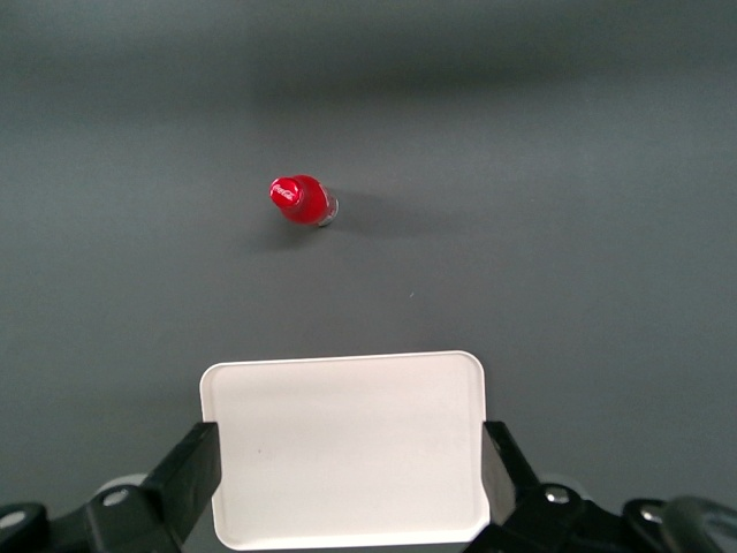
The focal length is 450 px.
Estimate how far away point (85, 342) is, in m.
0.592
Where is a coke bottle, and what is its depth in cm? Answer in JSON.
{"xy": [303, 203], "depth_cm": 41.8}
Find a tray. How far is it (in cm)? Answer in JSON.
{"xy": [344, 444], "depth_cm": 59.1}
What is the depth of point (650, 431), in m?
0.583
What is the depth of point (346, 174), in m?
0.567
